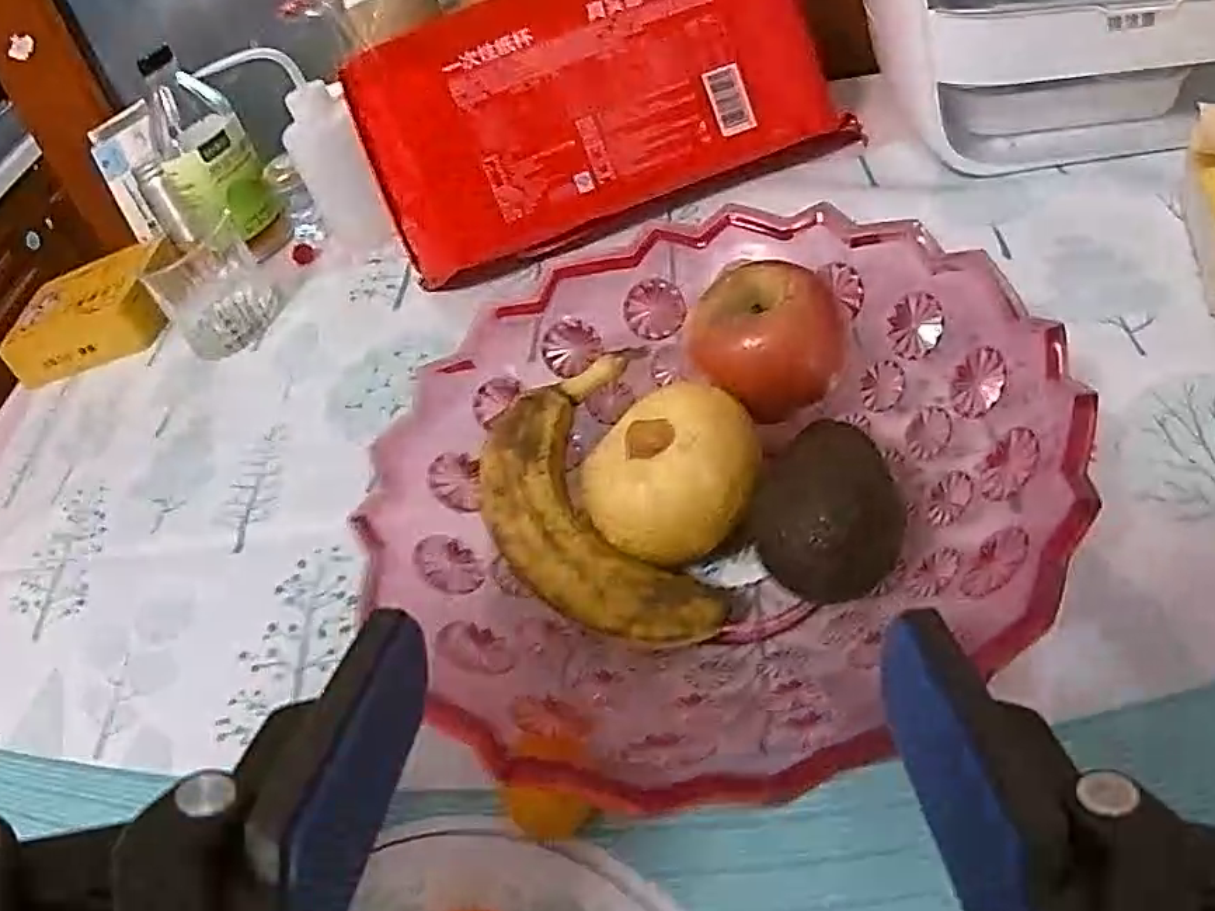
Query: Who is nearer to the camera, the red package at column 606, row 86 or the banana?
Result: banana
Query: Could you tell me the width of the avocado? Answer in mm. Number only.
Result: 57
Query: Can you tell me which is farther away, the avocado or the plate at column 957, row 383?
Result: plate
